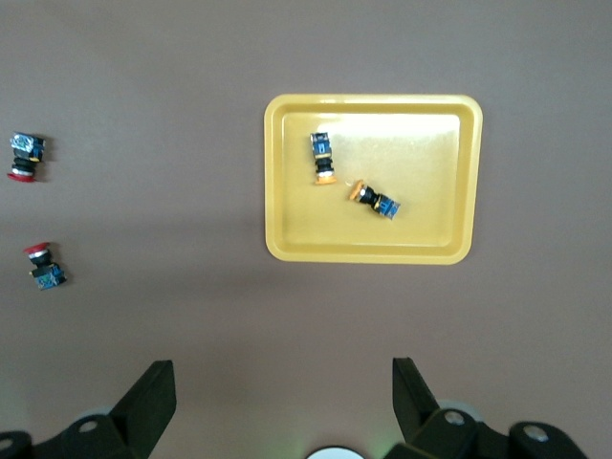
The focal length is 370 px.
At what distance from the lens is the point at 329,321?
0.657 m

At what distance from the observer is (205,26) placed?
57.9 centimetres

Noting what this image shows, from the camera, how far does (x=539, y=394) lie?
0.659 metres

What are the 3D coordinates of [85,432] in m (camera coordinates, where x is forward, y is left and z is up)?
(0.101, 0.061, -0.055)

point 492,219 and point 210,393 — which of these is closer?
point 492,219

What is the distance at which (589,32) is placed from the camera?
550 millimetres

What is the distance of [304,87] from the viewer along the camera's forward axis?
1.929 ft

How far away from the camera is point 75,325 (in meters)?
0.686

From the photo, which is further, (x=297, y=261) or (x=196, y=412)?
(x=196, y=412)

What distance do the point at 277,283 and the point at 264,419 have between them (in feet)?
0.892

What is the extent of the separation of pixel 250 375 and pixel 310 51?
1.874ft

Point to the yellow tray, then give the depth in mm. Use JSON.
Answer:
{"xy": [420, 230], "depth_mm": 622}

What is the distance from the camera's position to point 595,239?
604 mm

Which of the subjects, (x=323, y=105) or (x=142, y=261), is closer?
(x=323, y=105)

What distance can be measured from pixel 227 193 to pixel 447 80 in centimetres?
39.6

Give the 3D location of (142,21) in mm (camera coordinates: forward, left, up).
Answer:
(583, 264, 334)

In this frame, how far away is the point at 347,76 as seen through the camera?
582mm

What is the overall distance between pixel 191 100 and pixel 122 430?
57.6 centimetres
